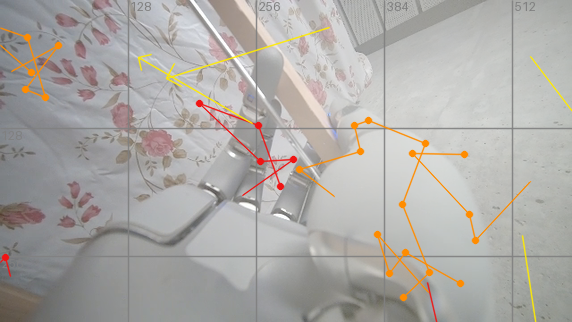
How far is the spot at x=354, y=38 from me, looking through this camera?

The camera is separated from the spot at x=354, y=38 by 135.5 cm.

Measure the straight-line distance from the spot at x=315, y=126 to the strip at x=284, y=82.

The direct distance between the spot at x=315, y=126 and the strip at x=284, y=82 works out to 3.0 cm.

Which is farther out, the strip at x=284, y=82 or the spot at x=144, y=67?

When the strip at x=284, y=82 and the spot at x=144, y=67 are compared by camera distance, the farther is the spot at x=144, y=67.

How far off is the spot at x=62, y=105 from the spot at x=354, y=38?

Taking depth into account, the spot at x=354, y=38 and the spot at x=62, y=105 are 149.8 cm apart.

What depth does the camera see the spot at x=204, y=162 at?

Relative to the camera, the spot at x=204, y=162 sits at a depth of 43.1 cm.

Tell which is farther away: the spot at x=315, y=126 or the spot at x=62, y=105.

Of the spot at x=315, y=126 and the spot at x=62, y=105, the more distant from the viewpoint is the spot at x=62, y=105.

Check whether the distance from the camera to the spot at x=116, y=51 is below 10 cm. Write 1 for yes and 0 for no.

0

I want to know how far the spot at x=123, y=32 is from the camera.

The scene depth at the spot at x=123, y=32 is 33.7 cm.

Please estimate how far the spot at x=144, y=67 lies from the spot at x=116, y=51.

The vector from the spot at x=144, y=67 to the spot at x=116, y=51 has a length of 4.0 cm.

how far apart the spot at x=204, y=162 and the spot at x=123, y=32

The vector from the spot at x=204, y=162 to the spot at x=123, y=32 has a length of 24.2 cm.

